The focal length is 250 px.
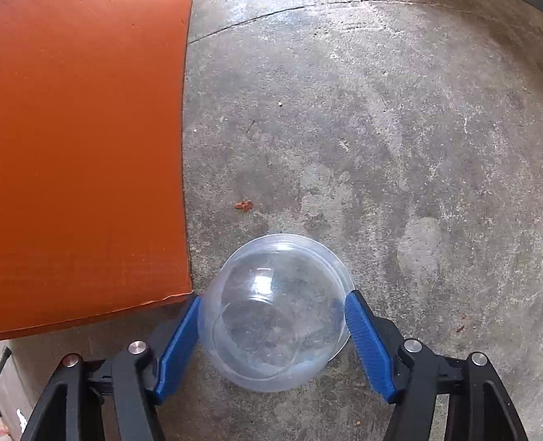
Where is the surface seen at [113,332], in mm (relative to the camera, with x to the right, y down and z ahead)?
(-138, 94, 170)

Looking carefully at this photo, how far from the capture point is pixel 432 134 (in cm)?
13.5

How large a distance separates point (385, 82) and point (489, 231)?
12.5 cm

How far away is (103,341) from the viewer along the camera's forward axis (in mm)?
172

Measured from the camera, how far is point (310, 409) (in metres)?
0.127

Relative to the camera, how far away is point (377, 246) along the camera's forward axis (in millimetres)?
135

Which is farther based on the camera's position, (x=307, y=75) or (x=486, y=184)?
(x=307, y=75)

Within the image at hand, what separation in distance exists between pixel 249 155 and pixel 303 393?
15.9 centimetres

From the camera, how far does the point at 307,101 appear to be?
6.25 inches

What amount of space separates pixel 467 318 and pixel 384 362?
0.099 metres

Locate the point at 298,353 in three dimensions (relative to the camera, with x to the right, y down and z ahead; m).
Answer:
(0.014, 0.069, 0.117)

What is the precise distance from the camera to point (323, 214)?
14.5 centimetres

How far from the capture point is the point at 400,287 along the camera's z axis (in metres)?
0.128

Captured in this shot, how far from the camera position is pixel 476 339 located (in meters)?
0.108

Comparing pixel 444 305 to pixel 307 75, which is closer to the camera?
pixel 444 305

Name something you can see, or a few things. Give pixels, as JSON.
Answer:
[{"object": "orange board", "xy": [68, 149]}, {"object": "clear plastic cup", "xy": [275, 311]}]
